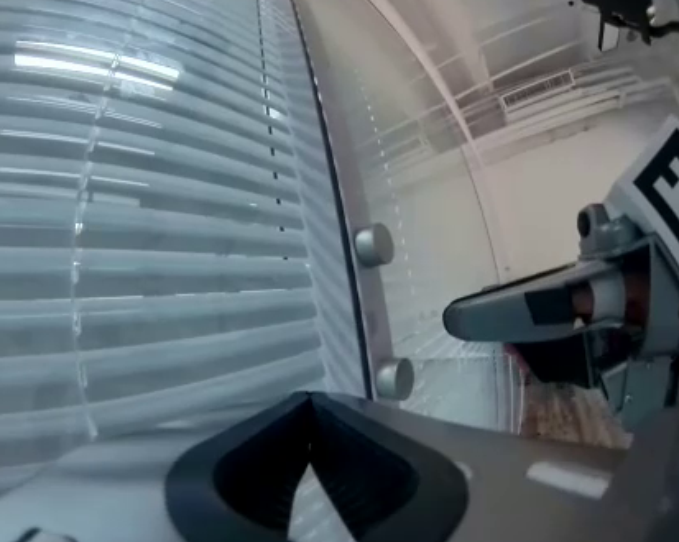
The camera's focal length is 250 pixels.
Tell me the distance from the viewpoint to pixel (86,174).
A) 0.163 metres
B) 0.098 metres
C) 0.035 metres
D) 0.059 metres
D

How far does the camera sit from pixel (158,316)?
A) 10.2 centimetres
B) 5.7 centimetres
A

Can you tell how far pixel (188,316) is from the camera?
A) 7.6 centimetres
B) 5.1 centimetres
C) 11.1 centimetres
C

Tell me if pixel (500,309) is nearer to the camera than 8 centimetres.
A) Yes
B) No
B

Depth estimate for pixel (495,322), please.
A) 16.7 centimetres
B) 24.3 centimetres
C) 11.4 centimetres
C

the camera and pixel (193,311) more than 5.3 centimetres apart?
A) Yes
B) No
A

